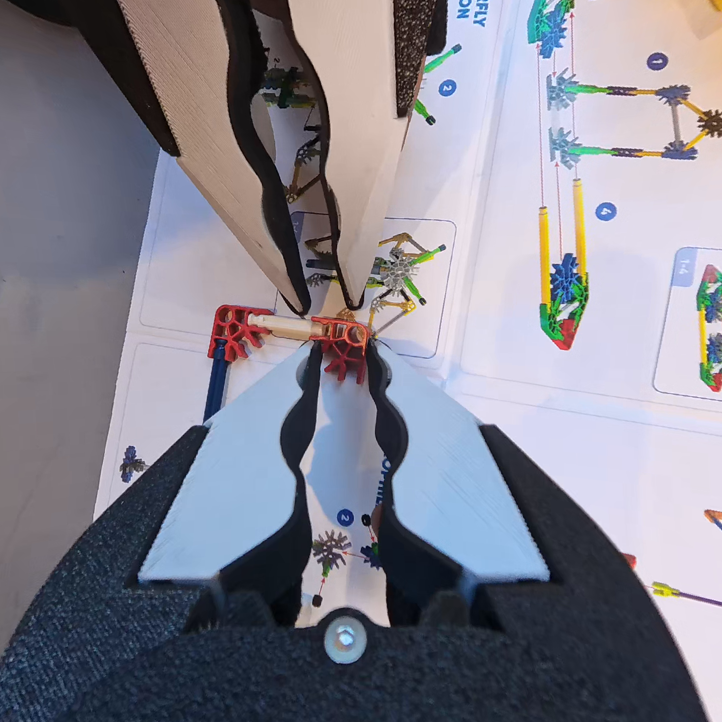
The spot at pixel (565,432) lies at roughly 0.144 meters from the camera.
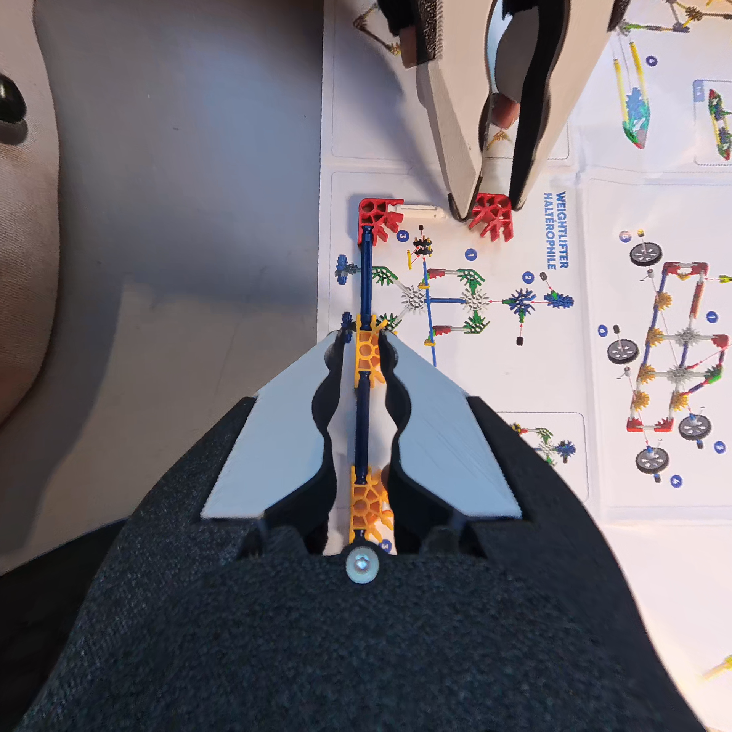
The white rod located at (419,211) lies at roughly 0.166 meters from the camera.
